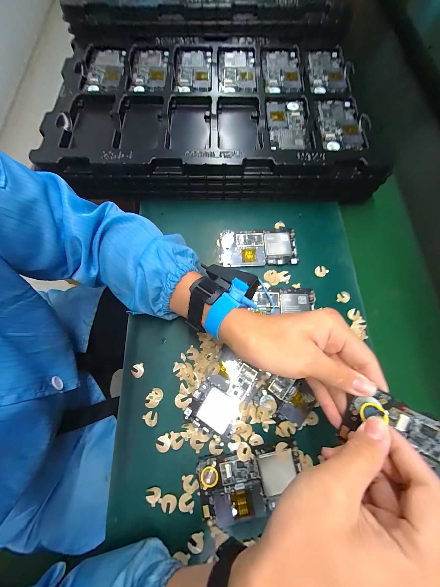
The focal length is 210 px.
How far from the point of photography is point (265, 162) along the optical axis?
32.7 cm

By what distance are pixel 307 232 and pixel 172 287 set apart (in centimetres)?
25.8

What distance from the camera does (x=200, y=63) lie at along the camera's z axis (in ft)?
1.35

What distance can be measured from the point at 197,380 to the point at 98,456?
282mm

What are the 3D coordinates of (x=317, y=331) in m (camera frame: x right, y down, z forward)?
(0.087, 0.034, 0.185)

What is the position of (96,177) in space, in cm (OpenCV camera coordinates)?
(-20.0, -18.7, 33.6)

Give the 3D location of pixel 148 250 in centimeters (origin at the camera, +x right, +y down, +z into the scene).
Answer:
(-8.4, -5.1, 24.5)

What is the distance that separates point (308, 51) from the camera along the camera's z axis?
1.389 ft

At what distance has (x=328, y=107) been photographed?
37.0cm

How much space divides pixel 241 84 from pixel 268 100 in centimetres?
6.0

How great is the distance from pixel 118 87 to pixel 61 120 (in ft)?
0.37

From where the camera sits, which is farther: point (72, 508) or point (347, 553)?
point (72, 508)

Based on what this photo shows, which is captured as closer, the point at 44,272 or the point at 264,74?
the point at 44,272

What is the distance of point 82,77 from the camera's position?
1.260ft

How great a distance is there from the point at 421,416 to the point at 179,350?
25.6cm

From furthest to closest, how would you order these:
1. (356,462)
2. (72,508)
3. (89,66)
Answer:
1. (89,66)
2. (72,508)
3. (356,462)

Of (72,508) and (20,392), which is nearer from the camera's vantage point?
(20,392)

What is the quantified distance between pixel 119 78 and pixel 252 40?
28.5cm

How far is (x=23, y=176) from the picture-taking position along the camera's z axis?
215mm

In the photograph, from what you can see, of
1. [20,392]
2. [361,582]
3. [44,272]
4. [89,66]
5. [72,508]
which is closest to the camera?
[361,582]

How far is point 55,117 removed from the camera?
1.133 ft

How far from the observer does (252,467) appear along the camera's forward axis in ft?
0.82

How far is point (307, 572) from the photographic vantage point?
0.393 feet
